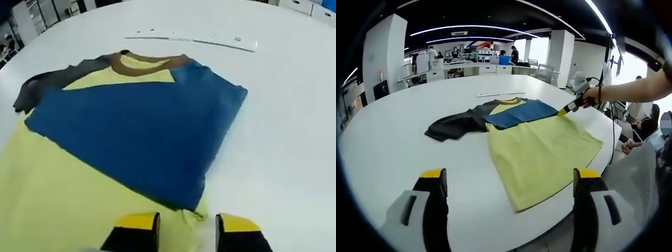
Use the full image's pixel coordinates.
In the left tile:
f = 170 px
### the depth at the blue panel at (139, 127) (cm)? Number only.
17.5

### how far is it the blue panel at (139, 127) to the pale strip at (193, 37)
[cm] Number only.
23.7

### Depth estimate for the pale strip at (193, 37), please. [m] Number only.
0.310

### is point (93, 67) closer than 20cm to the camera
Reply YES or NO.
NO

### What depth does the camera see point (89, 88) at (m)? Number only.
0.242

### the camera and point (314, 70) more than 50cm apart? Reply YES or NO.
NO

